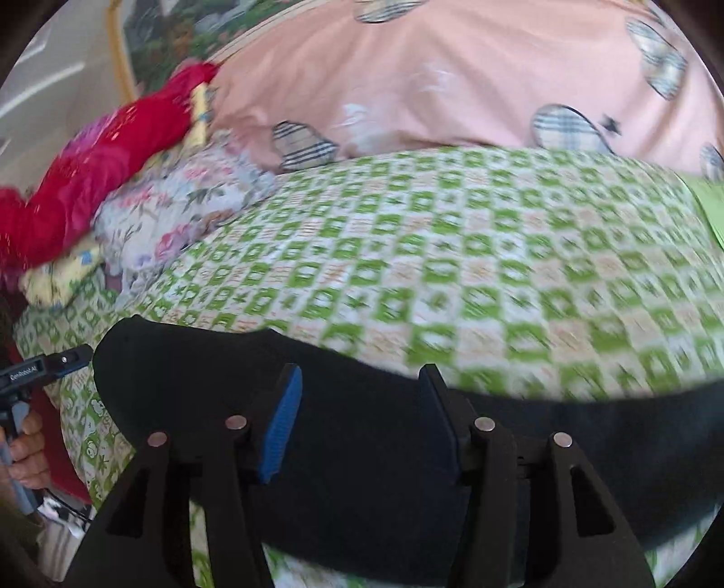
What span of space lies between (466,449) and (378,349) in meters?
0.163

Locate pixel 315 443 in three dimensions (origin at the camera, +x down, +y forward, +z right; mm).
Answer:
(99, 170, -30)

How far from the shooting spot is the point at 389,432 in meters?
0.166

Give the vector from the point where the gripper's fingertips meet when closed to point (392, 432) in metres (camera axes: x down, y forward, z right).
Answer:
(0.051, 0.036, 0.021)

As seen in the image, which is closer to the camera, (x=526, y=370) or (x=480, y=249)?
(x=526, y=370)

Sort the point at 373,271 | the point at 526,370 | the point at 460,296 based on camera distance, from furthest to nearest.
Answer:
the point at 373,271
the point at 460,296
the point at 526,370

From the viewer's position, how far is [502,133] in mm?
386

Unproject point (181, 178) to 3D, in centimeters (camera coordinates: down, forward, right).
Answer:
(-26.2, 48.0, -39.1)

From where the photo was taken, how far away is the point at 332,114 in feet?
1.496

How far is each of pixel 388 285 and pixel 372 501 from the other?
0.204 m

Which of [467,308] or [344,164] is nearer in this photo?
[467,308]

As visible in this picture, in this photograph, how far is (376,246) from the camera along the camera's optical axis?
1.119 ft

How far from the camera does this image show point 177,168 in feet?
1.584

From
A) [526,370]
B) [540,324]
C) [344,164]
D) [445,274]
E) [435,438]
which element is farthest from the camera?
[344,164]

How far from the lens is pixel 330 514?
13.1 cm

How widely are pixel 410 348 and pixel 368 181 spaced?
32.2 cm

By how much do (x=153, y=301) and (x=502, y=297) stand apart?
510 mm

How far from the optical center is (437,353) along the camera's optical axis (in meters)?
0.213

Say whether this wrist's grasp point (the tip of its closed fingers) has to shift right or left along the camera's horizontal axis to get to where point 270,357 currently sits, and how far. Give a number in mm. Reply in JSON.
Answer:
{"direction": "left", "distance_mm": 78}

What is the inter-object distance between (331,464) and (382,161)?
47.4cm

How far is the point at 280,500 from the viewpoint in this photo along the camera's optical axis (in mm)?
142

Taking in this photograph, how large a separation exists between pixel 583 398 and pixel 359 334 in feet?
0.647

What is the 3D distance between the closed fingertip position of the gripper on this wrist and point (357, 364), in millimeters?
85

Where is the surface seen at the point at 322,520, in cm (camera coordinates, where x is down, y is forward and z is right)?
(13.6, 12.9, -2.2)

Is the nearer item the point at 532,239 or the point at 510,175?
the point at 532,239

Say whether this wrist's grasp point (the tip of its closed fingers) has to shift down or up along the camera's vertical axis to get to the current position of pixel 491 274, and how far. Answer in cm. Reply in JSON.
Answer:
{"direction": "up", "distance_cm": 6.1}

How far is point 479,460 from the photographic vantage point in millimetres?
63
